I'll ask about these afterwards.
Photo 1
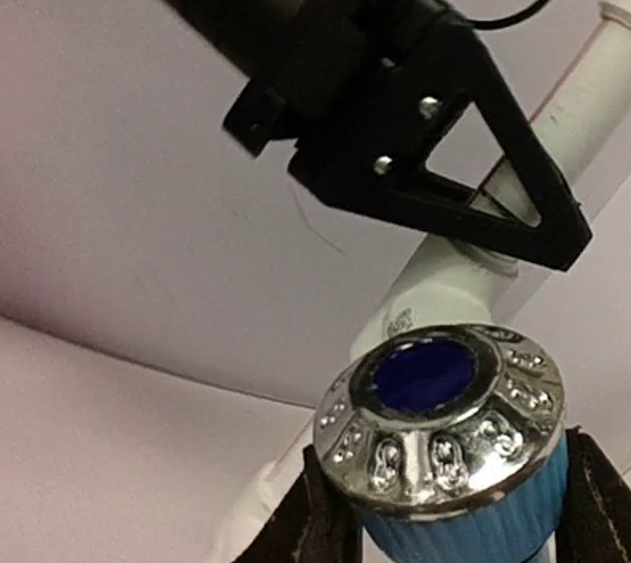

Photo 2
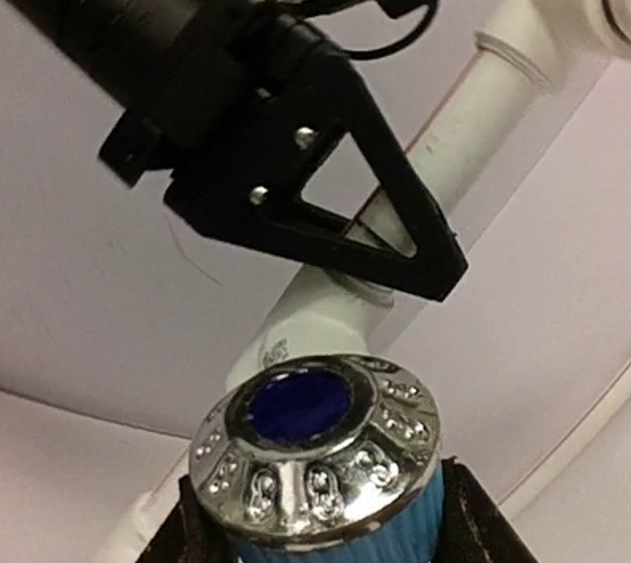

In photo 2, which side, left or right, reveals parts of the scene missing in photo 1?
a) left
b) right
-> b) right
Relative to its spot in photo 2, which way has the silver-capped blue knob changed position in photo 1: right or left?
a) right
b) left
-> a) right
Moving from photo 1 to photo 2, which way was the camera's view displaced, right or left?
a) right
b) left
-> a) right
